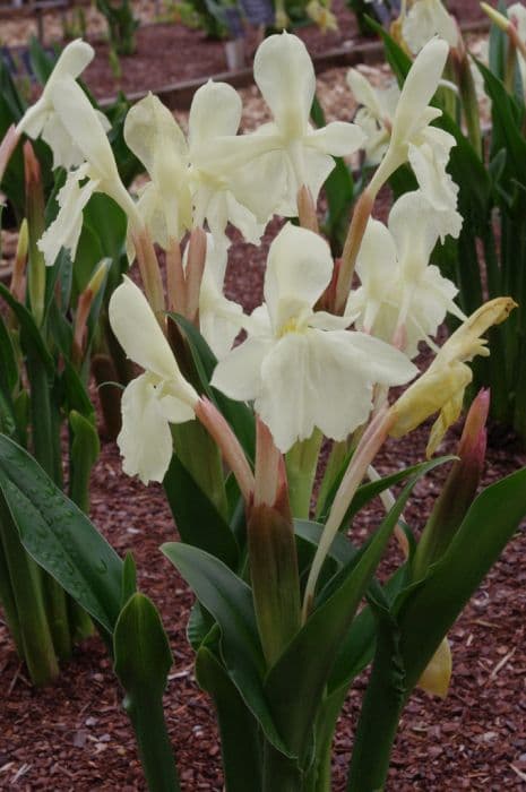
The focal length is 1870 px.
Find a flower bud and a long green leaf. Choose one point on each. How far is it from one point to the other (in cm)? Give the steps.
Flower bud: pixel (456, 488), depth ≈ 76.9 cm
Long green leaf: pixel (231, 626), depth ≈ 76.5 cm
Difference in the image plane ≈ 10.8 cm
Depth difference = 76.9 - 76.5 = 0.4 cm
Total distance = sqrt(difference in the image plane^2 + depth difference^2) = sqrt(10.8^2 + 0.4^2) = 10.8 cm
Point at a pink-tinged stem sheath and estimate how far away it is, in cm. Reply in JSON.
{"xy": [272, 549], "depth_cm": 73.1}
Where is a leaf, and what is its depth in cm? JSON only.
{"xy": [326, 637], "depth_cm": 73.5}
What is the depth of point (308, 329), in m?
0.67
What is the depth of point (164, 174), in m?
0.77
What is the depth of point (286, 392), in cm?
65.8
